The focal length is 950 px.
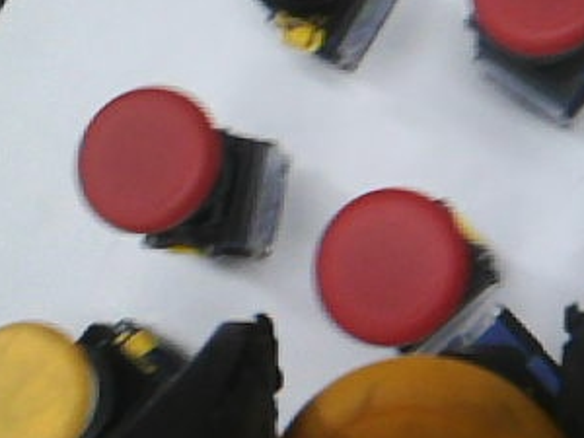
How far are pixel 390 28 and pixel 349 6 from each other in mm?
34

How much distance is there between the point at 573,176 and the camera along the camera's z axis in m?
0.293

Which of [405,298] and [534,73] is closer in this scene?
[405,298]

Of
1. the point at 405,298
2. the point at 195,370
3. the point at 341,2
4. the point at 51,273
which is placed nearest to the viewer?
the point at 195,370

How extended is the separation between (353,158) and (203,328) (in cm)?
7.4

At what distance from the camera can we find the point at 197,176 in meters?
0.248

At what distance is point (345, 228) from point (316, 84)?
0.099m

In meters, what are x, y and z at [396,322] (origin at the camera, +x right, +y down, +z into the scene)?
(0.025, 0.025, 0.230)

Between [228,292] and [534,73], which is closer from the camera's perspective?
[534,73]

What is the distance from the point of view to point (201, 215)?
0.272m

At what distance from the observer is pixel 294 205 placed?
12.54 inches

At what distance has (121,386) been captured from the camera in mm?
285

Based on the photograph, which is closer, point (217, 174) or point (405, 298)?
point (405, 298)

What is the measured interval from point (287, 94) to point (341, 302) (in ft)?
0.365

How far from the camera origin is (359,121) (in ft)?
1.037

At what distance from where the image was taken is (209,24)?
1.105 feet

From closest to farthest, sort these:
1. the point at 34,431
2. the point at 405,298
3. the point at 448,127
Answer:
the point at 405,298
the point at 34,431
the point at 448,127

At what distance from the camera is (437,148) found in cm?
30.7

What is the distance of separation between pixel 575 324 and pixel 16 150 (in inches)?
10.50

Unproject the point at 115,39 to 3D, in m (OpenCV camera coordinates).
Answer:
(-0.062, -0.063, 0.346)

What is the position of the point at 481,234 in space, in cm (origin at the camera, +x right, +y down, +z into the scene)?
(6.0, 0.5, 29.9)

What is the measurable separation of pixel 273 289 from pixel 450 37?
0.101 m

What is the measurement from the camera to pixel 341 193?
0.314 meters
